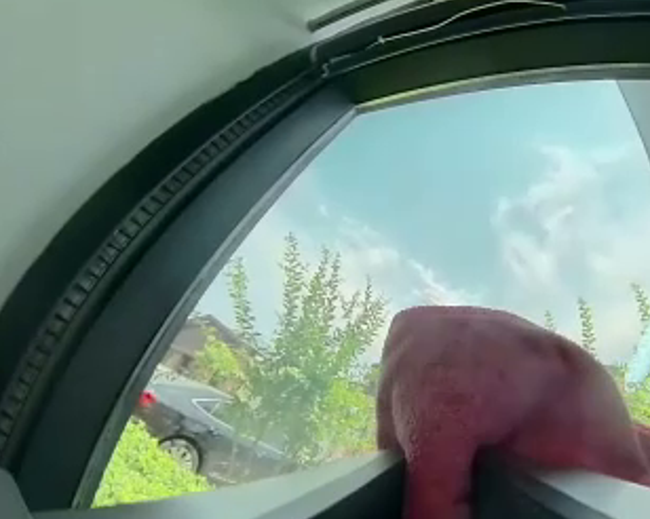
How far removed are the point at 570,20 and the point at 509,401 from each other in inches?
16.46

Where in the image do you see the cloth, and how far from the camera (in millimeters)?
(484,397), 83 millimeters

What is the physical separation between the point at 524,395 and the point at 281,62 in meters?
0.536

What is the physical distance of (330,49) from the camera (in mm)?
475

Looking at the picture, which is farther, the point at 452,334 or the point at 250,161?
the point at 250,161

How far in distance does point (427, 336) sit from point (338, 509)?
64 mm

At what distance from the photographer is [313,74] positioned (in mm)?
471

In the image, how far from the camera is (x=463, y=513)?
0.076 metres

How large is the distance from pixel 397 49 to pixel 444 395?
446 millimetres

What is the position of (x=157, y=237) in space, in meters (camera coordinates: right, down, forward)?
(-0.159, -0.022, 0.314)

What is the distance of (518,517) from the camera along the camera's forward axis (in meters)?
0.056

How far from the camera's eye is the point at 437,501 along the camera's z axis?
0.079 m

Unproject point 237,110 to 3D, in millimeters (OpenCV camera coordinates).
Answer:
(-117, -185, 412)

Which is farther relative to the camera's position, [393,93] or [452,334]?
[393,93]

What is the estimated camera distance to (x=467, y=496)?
0.077 meters

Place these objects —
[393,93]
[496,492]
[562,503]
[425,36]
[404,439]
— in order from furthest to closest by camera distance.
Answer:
[393,93], [425,36], [404,439], [496,492], [562,503]

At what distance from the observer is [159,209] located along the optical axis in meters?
0.318

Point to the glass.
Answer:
(494, 222)

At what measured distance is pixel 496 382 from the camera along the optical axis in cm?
8.3
